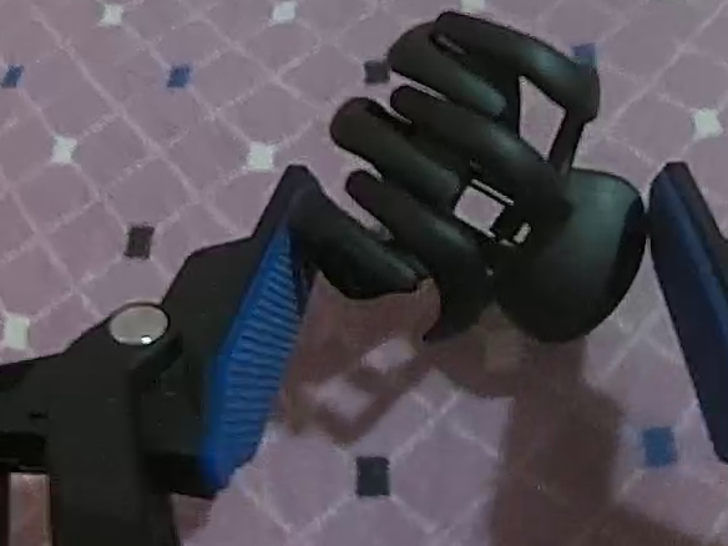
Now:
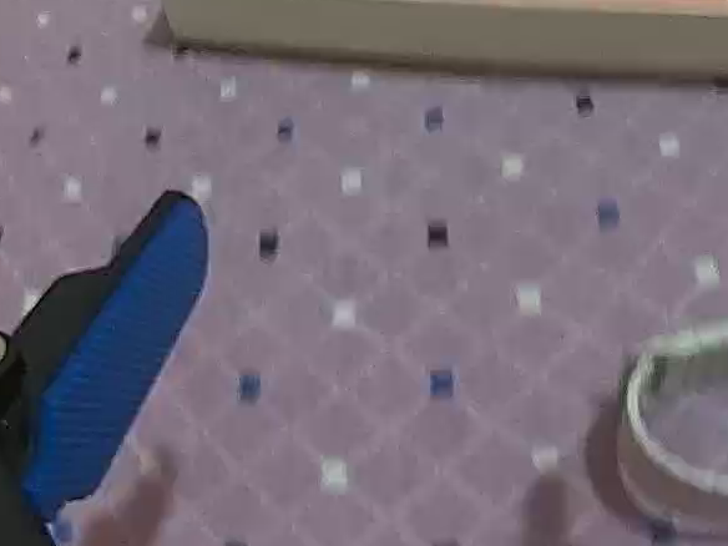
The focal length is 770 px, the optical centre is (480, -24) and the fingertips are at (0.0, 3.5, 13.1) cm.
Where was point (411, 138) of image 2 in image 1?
out of view
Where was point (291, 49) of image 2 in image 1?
out of view
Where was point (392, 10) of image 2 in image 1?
out of view
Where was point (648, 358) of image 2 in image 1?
out of view
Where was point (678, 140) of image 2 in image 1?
out of view
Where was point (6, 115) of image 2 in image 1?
[120, 44]
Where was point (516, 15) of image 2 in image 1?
out of view
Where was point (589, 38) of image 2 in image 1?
out of view
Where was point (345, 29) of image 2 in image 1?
out of view
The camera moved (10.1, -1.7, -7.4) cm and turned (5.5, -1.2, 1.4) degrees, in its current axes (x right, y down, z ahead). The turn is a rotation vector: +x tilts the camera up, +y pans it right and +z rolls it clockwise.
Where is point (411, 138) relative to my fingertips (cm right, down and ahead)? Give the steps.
Same point in image 1: out of view, so can't triangulate
Depth ≈ 26.0 cm
Right of the camera = (x − centre x) × depth / focal length = (411 − 480) × 26.0 / 770 = -2.3 cm
Down from the camera = (y − centre y) × depth / focal length = (138 − (-24)) × 26.0 / 770 = 5.5 cm
Offset = (right, down, depth) − fingertips = (-2.3, 5.5, 26.0) − (0.0, 3.5, 13.1) = (-2.3, 2.0, 12.9) cm
Between the fingers? no
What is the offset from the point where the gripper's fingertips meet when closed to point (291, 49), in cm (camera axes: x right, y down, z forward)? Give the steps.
Same point in image 1: out of view, so can't triangulate
Depth ≈ 29.7 cm
Right of the camera ≈ -7.5 cm
Down from the camera ≈ 2.9 cm
Offset = (right, down, depth) − fingertips = (-7.5, 2.9, 29.7) − (0.0, 3.5, 13.1) = (-7.5, -0.6, 16.6) cm
Between the fingers? no
